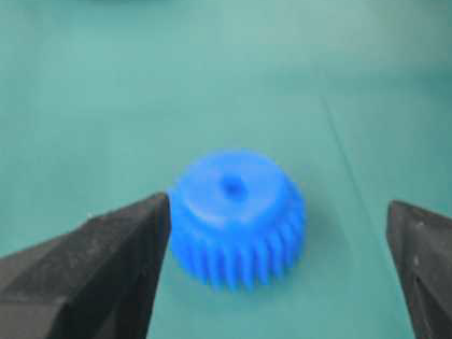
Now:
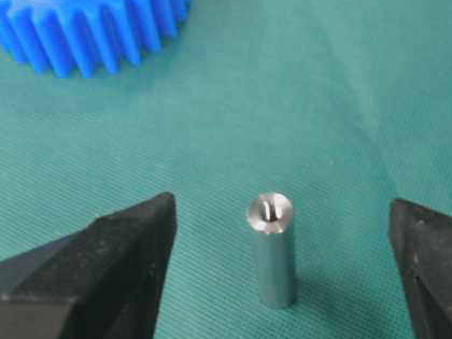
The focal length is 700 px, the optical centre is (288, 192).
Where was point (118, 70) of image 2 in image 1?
[254, 287]
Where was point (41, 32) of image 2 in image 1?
[209, 259]
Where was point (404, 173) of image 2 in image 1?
out of view
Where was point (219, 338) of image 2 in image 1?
out of view
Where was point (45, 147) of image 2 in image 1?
[203, 335]
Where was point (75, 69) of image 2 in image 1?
[224, 282]
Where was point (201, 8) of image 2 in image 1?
[309, 246]
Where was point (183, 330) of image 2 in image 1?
out of view
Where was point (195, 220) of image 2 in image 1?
out of view
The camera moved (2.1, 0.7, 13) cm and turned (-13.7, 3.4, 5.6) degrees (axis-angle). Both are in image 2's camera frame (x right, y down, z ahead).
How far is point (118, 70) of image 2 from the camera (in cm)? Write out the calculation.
In image 1: (254, 287)
Lens distortion: small
Corrected for the turn = (254, 287) rotated by (13.7, -3.4, -5.6) degrees = (214, 124)
Shift in x = 214 − 118 = 96 px
Pixels from centre = 214 − 288 = -74 px
Depth = (focal length × move right − pixels from centre × move ahead) ÷ shift = (700 × 2.1 − (-74) × 13) ÷ 96 = (1470 − (-962)) ÷ 96 = 2432 ÷ 96 = 25.3 cm
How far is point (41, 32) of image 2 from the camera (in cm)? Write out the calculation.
In image 1: (209, 259)
Lens distortion: small
Corrected for the turn = (209, 259) rotated by (13.7, -3.4, -5.6) degrees = (165, 100)
Shift in x = 165 − 41 = 124 px
Pixels from centre = 165 − 288 = -123 px
Depth = (focal length × move right − pixels from centre × move ahead) ÷ shift = (700 × 2.1 − (-123) × 13) ÷ 124 = (1470 − (-1599)) ÷ 124 = 3069 ÷ 124 = 24.8 cm
